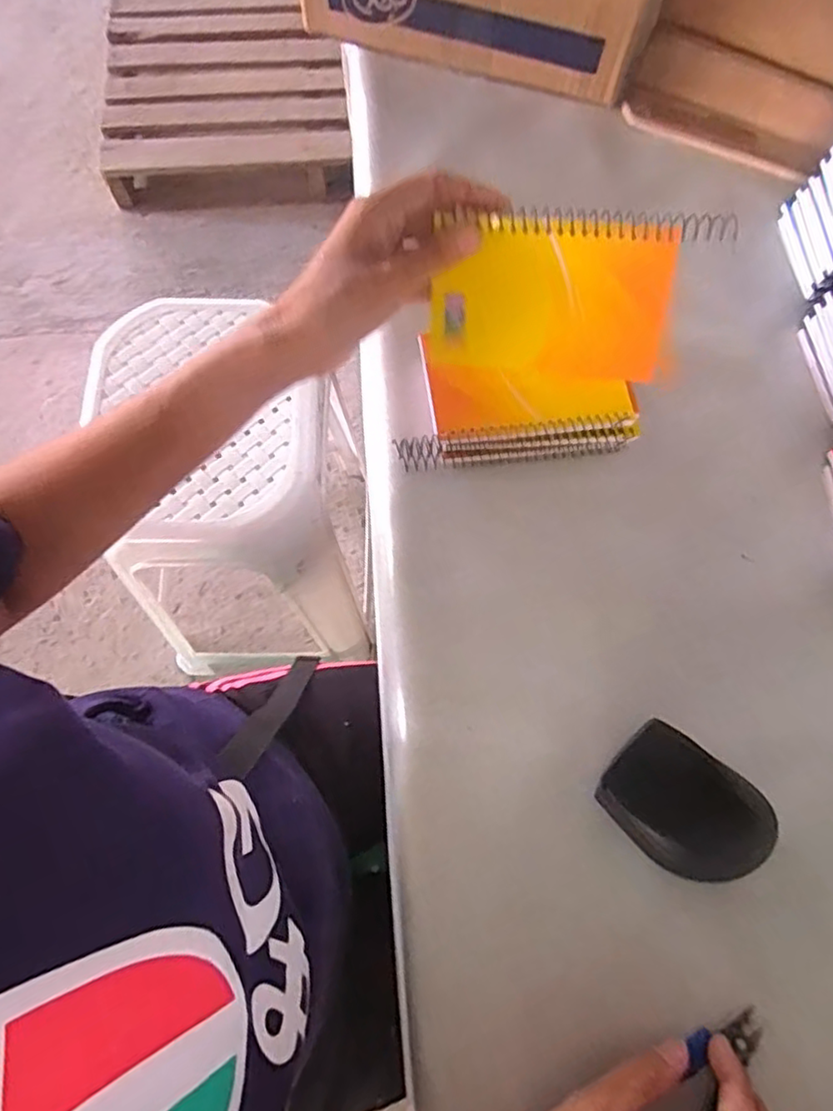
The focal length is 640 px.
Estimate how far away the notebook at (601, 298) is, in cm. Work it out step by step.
Opposite edges: (430, 348), (736, 221)
True size ≈ 18.6 cm
Size in pixels = √((736 - 430)² + (348 - 221)²) = 331 px
Depth = focal length · true size / size in pixels = 640 · 18.6 / 331 = 36.0 cm
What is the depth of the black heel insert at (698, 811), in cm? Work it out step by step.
Opposite edges: (613, 757), (760, 867)
True size ≈ 10.2 cm
Size in pixels = √((760 - 613)² + (867 - 757)²) = 184 px
Depth = focal length · true size / size in pixels = 640 · 10.2 / 184 = 35.5 cm
